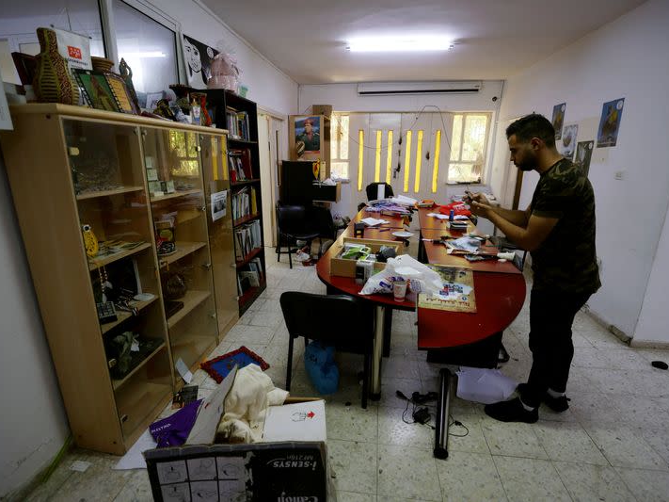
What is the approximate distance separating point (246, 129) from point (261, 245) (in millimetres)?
1255

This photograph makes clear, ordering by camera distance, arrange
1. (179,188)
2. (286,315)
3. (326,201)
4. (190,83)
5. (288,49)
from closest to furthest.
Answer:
1. (286,315)
2. (179,188)
3. (190,83)
4. (288,49)
5. (326,201)

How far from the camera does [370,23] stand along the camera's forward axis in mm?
3362

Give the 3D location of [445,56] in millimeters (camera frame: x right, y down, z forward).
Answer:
(1552, -2718, 4479)

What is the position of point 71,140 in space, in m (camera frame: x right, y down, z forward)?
(-1.15, -0.48, 1.41)

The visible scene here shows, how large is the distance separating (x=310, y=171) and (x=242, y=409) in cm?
455

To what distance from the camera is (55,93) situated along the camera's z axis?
1.40m

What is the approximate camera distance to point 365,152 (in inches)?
267

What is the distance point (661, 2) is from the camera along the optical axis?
258 cm

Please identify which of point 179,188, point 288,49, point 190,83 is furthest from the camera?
point 288,49

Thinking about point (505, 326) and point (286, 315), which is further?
point (286, 315)

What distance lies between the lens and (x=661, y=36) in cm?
258

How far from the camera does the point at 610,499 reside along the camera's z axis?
1527 mm

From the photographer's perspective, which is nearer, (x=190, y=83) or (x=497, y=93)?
(x=190, y=83)

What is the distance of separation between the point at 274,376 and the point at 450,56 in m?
4.69

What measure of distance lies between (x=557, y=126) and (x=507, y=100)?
1.99 metres

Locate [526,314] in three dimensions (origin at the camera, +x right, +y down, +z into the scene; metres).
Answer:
(2.02, 0.66, 3.36)

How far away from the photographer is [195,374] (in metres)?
2.40

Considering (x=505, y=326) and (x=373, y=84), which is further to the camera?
(x=373, y=84)

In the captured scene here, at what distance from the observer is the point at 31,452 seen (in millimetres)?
1576

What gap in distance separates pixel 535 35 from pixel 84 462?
17.9 ft

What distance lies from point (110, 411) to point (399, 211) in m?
3.40

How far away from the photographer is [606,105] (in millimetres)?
3166
